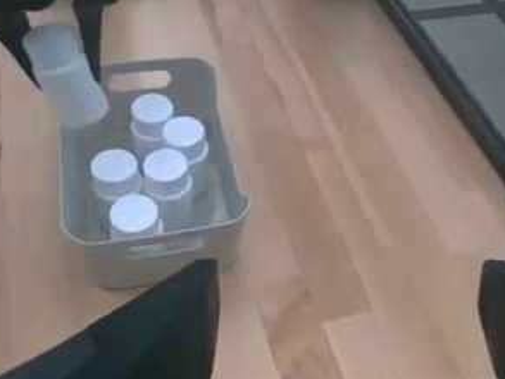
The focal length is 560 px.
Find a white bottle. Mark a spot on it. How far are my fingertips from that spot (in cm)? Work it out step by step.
Where the fingertips would meet: pixel (356, 292), depth: about 10.9 cm
White bottle: pixel (169, 183), depth: about 44.9 cm
Ahead = object depth - fingertip depth = 44.9 - 10.9 = 34.0 cm
Right of the fingertips: about -11.7 cm
Down from the fingertips: about -2.9 cm
Distance = sqrt(ahead^2 + right^2 + down^2) = sqrt(34.0^2 + (-11.7)^2 + (-2.9)^2) = 36.1 cm
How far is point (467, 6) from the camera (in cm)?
241.2
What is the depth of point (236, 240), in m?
0.459
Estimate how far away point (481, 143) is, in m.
0.614
